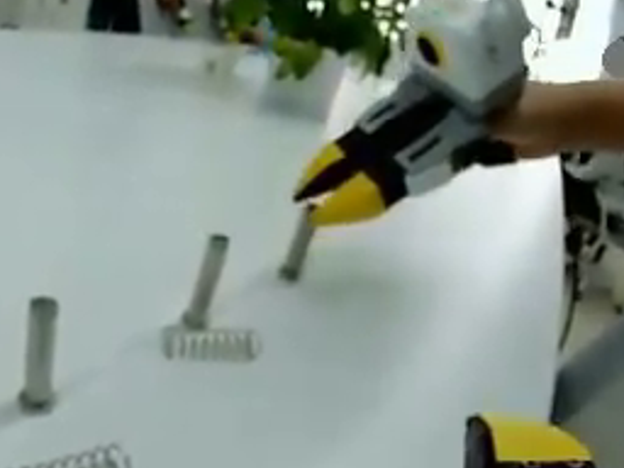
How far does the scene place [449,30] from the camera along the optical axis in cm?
29.4

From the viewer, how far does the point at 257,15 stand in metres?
0.874

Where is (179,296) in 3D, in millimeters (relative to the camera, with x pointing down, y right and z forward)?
(40, -82, 314)

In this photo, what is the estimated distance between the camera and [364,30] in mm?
853

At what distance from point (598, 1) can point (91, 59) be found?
4.495 meters

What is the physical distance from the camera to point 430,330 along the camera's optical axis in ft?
1.221

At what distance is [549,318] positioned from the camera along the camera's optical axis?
0.456 metres

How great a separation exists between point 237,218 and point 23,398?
0.890 ft

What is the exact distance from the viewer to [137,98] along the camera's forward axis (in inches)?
28.05

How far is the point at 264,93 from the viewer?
3.002 ft

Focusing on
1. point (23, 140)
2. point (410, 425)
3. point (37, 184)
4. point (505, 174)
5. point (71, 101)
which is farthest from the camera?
point (505, 174)

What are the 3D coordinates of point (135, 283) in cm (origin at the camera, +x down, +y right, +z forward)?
(3.2, -10.9, 30.8)

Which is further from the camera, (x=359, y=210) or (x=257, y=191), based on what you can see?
(x=257, y=191)

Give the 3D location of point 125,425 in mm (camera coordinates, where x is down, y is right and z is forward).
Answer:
(88, -79, 210)

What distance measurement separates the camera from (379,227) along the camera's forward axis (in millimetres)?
522

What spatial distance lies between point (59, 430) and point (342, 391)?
153mm

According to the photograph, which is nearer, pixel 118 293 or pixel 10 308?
pixel 10 308

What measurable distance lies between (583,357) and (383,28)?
689 mm

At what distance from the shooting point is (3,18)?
7.240ft

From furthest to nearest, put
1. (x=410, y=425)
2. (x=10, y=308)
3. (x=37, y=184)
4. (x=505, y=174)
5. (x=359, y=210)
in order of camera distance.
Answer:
(x=505, y=174)
(x=37, y=184)
(x=359, y=210)
(x=410, y=425)
(x=10, y=308)

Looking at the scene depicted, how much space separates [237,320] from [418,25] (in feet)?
0.721

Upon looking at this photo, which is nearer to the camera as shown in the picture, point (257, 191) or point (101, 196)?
point (101, 196)

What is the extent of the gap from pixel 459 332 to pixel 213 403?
212 mm
